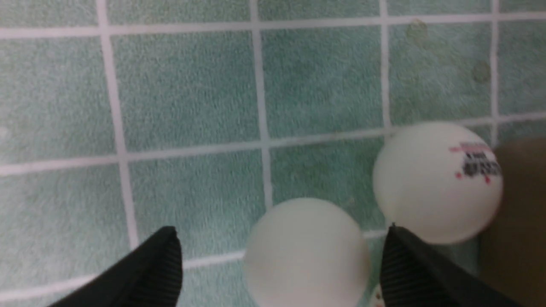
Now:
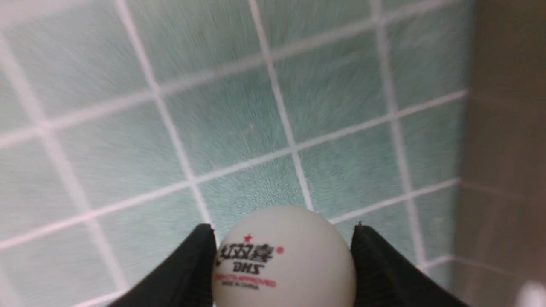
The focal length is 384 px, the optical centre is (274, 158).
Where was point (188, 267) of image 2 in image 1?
on the gripper
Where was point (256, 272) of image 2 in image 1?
moved
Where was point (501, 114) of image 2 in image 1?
out of view
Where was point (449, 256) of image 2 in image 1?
out of view
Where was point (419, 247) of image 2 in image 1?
out of view
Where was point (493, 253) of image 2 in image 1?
out of view
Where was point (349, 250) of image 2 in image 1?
on the gripper
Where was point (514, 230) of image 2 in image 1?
out of view
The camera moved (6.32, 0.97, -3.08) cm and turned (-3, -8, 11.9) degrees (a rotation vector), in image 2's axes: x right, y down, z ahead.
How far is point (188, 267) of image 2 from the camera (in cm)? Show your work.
Match in image 1: it moves with the camera, so can't triangulate
Depth by eye ≈ 8.9 cm
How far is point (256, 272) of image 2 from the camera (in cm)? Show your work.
Match in image 1: it moved, so can't triangulate
Depth by eye ≈ 9.0 cm
